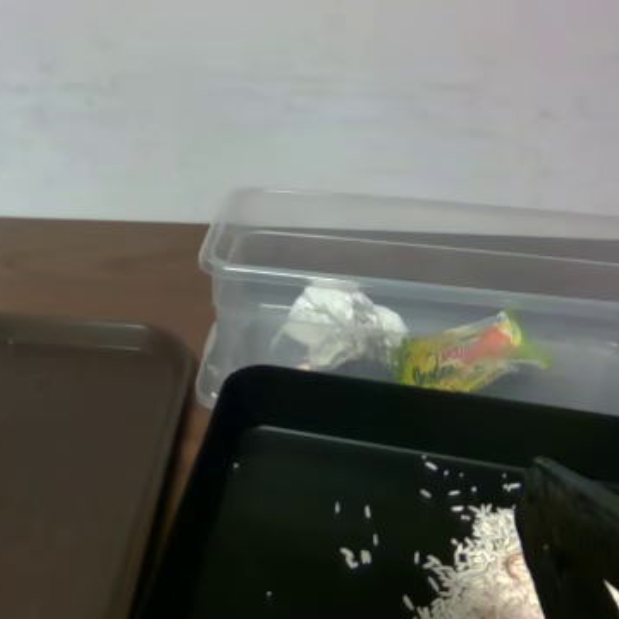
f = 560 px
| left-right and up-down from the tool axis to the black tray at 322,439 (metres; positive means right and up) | (+0.054, -0.143) |
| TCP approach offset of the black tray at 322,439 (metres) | 0.203 |
